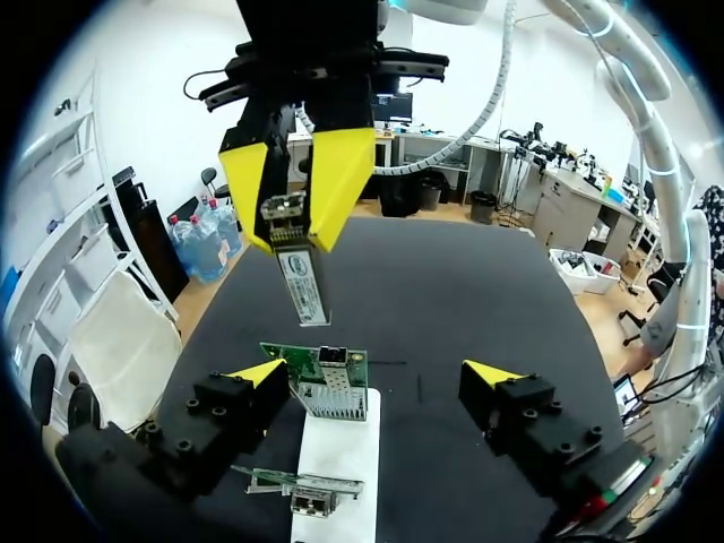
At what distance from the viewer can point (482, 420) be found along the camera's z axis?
0.08 meters

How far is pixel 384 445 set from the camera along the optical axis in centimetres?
20.4

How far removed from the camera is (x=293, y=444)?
198 millimetres

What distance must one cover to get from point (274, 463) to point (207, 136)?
270.0cm

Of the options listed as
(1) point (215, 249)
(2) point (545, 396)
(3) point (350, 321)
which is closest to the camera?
(2) point (545, 396)

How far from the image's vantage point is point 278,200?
68 mm

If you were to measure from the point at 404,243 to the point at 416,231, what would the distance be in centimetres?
6.0

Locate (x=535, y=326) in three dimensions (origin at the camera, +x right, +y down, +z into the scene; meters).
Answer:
(0.262, 0.080, 0.313)

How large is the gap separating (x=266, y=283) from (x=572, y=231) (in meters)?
2.02

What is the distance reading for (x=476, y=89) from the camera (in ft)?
6.01

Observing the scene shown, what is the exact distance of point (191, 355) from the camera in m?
0.26

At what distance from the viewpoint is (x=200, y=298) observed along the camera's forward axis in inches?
54.02

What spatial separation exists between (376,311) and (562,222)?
1.77 m

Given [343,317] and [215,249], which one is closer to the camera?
[343,317]

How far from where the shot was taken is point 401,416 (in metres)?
0.23

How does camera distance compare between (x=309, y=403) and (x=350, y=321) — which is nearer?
(x=309, y=403)

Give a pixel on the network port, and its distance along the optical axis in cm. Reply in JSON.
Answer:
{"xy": [334, 367], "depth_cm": 12.9}

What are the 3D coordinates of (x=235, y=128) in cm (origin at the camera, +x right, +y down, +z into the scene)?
(-5.6, -6.0, 7.1)
